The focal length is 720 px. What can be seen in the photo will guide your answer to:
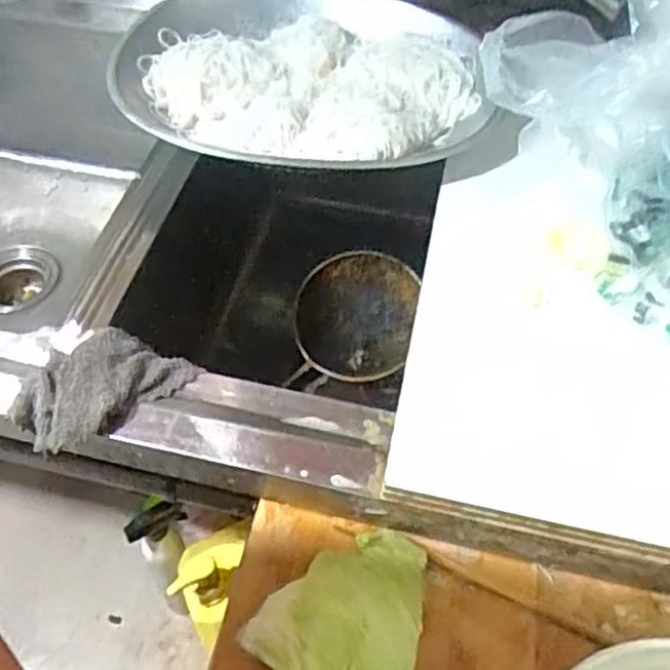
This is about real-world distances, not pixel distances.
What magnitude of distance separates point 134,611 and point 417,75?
961 mm

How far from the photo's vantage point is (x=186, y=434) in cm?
51.5

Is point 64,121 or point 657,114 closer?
point 657,114

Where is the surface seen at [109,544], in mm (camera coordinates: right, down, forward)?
(-392, 363, 1253)

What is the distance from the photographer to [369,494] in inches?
19.28

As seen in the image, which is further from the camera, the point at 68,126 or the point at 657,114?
the point at 68,126

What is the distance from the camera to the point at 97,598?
1211mm

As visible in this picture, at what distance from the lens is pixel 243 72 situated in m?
0.702

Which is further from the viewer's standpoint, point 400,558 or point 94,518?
point 94,518

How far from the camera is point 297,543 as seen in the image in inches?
21.00

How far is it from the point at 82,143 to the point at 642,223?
2.641ft

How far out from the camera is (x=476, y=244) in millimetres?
654

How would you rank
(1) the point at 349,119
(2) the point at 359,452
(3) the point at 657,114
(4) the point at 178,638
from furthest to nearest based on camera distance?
(4) the point at 178,638 > (1) the point at 349,119 > (2) the point at 359,452 > (3) the point at 657,114

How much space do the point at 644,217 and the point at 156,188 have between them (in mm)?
411

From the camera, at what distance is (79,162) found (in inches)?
40.50

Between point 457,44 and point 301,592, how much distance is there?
53.8cm

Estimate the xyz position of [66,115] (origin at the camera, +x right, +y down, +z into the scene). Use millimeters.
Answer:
(-379, -309, 990)

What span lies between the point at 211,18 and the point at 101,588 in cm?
93.4

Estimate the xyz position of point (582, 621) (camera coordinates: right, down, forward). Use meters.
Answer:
(0.165, 0.191, 0.495)

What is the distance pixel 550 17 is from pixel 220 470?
397 millimetres

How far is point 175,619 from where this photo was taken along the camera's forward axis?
118.9cm

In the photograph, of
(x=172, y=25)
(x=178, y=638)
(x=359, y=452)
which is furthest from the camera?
(x=178, y=638)

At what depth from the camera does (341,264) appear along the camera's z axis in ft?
2.684
